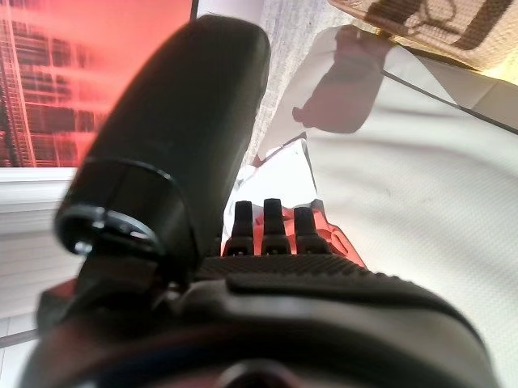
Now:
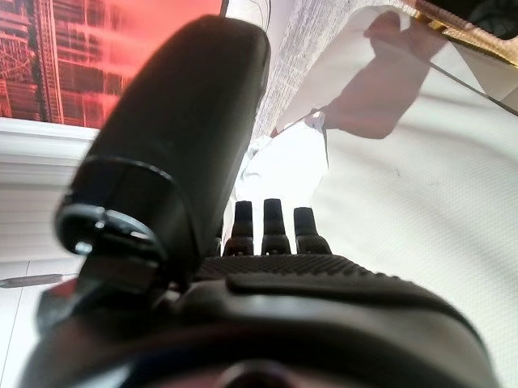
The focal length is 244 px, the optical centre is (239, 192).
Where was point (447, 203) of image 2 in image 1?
[443, 219]
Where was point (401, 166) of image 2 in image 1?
[389, 185]
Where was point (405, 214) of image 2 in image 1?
[403, 235]
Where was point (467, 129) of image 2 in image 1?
[447, 141]
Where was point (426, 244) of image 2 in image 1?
[431, 265]
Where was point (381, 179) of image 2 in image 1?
[372, 199]
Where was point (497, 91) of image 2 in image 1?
[466, 100]
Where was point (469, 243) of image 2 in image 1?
[474, 260]
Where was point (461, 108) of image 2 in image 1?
[437, 120]
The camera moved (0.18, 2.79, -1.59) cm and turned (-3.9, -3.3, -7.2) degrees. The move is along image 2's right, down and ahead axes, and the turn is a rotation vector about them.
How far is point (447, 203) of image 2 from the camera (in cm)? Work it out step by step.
In image 1: (443, 219)
Lens distortion: small
Without the rotation = (443, 219) rotated by (3.9, 3.3, 7.2) degrees = (462, 231)
Disparity in y = 231 - 203 = 28 px
Pixels from centre = 231 - 192 = 39 px
Depth = (focal length * move down - pixels from centre * move ahead) / disparity = (244 * 2.79 - 39 * (-1.59)) / 28 = (680.76 - (-62.01)) / 28 = 742.77 / 28 = 26.5 cm
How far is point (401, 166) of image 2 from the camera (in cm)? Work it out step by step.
In image 1: (389, 185)
Lens distortion: small
Without the rotation = (389, 185) rotated by (3.9, 3.3, 7.2) degrees = (410, 188)
Disparity in y = 188 - 166 = 22 px
Pixels from centre = 188 - 192 = -4 px
Depth = (focal length * move down - pixels from centre * move ahead) / disparity = (244 * 2.79 - (-4) * (-1.59)) / 22 = (680.76 - 6.36) / 22 = 674.4 / 22 = 30.7 cm
